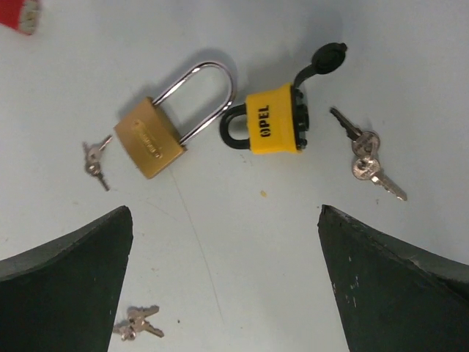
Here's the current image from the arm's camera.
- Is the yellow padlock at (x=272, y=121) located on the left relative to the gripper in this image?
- No
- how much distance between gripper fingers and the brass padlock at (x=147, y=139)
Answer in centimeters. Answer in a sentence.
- The brass padlock at (x=147, y=139) sits 14.2 cm from the gripper's fingertips.
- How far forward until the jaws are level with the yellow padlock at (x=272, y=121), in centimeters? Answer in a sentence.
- Projected onto the approach axis, the distance from the fingertips to the yellow padlock at (x=272, y=121) comes to 8.6 cm.
